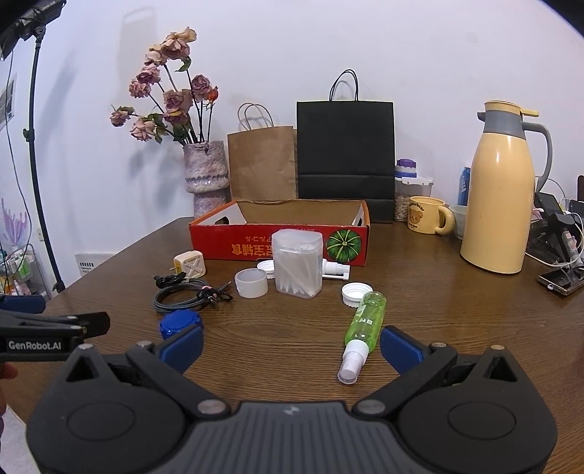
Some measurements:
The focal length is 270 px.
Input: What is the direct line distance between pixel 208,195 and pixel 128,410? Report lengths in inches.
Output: Around 30.4 inches, point to point.
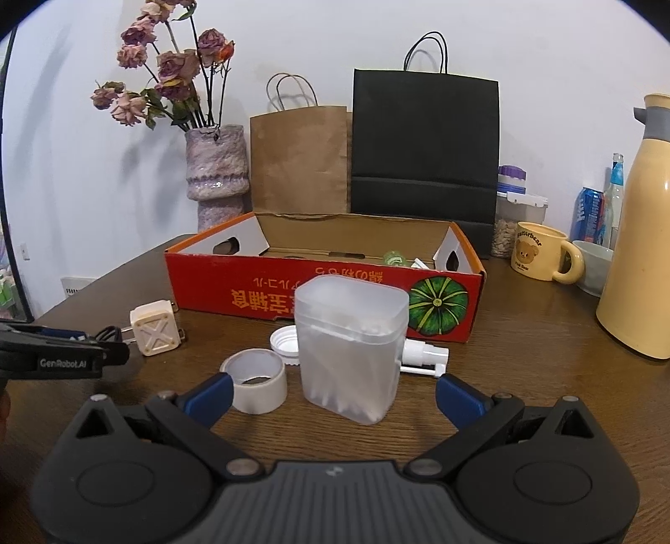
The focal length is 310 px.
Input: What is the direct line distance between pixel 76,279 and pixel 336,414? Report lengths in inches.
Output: Around 48.1 inches, point to point.
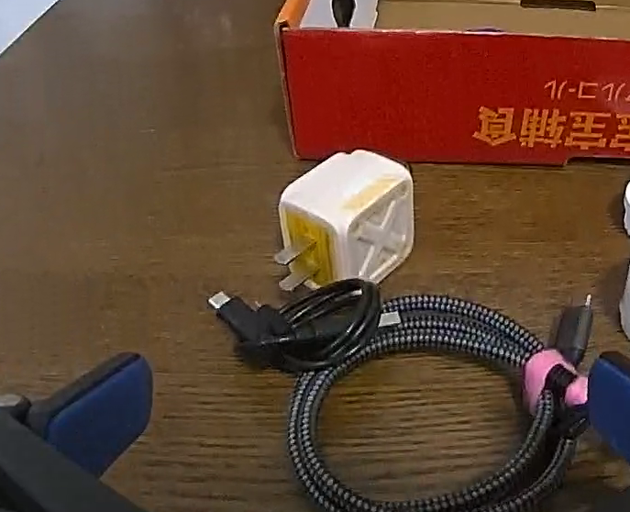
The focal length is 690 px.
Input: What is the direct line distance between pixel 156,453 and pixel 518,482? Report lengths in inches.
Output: Around 4.5 inches, point to point.
